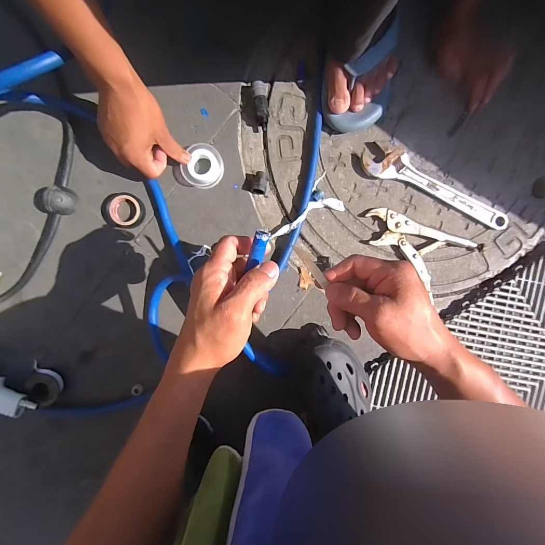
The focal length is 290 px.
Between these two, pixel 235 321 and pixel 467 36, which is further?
pixel 467 36

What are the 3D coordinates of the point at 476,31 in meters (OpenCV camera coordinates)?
(0.357, -0.423, 0.511)

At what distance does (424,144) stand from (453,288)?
28.1 cm

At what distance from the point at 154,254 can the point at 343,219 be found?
34.9 centimetres

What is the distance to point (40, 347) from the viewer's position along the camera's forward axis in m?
0.508

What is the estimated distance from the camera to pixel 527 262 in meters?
0.560

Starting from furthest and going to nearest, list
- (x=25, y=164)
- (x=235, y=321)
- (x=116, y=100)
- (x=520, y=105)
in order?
(x=520, y=105) → (x=25, y=164) → (x=116, y=100) → (x=235, y=321)

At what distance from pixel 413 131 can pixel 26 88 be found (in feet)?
2.167

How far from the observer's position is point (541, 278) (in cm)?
55.0

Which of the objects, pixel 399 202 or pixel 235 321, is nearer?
pixel 235 321

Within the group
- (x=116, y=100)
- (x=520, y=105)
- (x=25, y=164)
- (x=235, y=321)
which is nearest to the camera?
(x=235, y=321)

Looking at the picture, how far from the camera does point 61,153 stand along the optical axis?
503mm

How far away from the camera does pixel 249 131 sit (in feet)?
1.746

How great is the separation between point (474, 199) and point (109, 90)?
622mm

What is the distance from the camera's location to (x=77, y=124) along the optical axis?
49.9 centimetres

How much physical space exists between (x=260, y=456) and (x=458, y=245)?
0.498 metres

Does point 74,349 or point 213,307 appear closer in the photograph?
point 213,307

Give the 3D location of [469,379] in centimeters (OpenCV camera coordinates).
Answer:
(17.9, 9.7, 26.4)

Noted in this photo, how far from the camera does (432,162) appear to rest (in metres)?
0.550

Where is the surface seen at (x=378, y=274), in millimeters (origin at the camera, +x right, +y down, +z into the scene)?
(103, 2, 284)

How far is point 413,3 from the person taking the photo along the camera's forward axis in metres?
0.485

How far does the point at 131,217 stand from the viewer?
507 mm

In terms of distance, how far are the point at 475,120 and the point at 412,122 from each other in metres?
0.125
